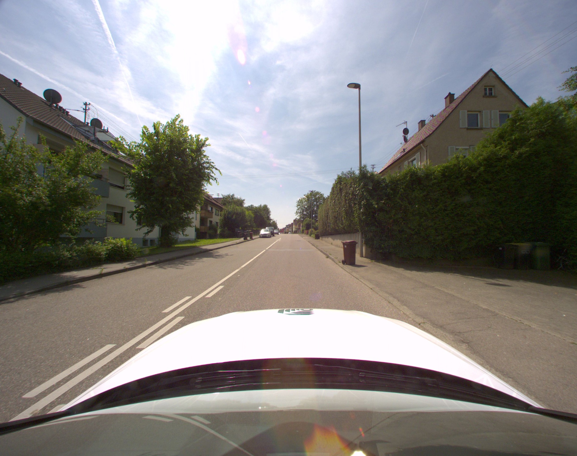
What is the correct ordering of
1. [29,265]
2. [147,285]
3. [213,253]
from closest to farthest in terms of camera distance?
[147,285] → [29,265] → [213,253]

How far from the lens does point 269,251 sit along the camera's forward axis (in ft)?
45.8

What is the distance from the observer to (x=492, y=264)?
9.48 m

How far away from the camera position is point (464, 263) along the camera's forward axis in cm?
948

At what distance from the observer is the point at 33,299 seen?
15.5ft

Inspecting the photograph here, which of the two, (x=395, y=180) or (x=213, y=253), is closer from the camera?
(x=395, y=180)

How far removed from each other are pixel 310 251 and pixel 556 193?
1155 cm

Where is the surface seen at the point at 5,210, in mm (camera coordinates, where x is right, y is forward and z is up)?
(-8301, 6243, 464)

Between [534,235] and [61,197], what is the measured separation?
58.8 ft

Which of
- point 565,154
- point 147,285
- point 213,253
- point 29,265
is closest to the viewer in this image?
point 147,285

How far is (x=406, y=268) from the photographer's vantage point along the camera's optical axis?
760cm

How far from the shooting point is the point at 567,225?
7884 mm

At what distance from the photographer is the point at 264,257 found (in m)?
11.2

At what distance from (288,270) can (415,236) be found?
227 inches

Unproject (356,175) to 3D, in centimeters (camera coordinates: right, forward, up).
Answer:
(294, 987, 233)

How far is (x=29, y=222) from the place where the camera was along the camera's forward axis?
6.63 m

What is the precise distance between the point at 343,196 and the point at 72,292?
10840 millimetres

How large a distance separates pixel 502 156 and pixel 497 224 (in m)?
2.71

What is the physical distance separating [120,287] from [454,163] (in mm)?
12219

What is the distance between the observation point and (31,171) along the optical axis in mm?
6899

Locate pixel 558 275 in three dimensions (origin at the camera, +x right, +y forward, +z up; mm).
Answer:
(9235, 7494, -1665)

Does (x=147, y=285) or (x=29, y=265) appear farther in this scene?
(x=29, y=265)

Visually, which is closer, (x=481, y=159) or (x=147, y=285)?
(x=147, y=285)
